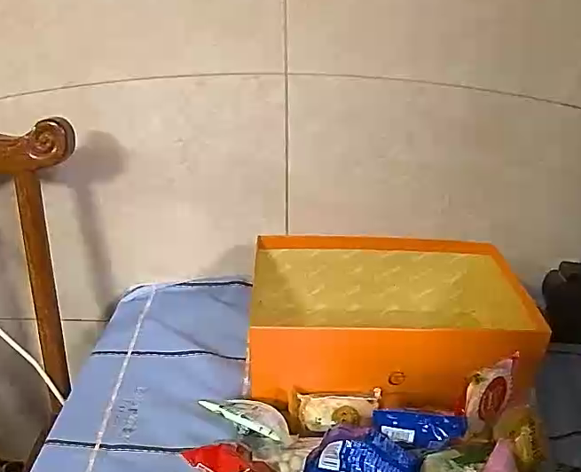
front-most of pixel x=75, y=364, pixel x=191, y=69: pixel x=191, y=69
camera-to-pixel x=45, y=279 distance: 657 mm
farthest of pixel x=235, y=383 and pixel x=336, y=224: pixel x=336, y=224
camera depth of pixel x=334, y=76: 685 mm
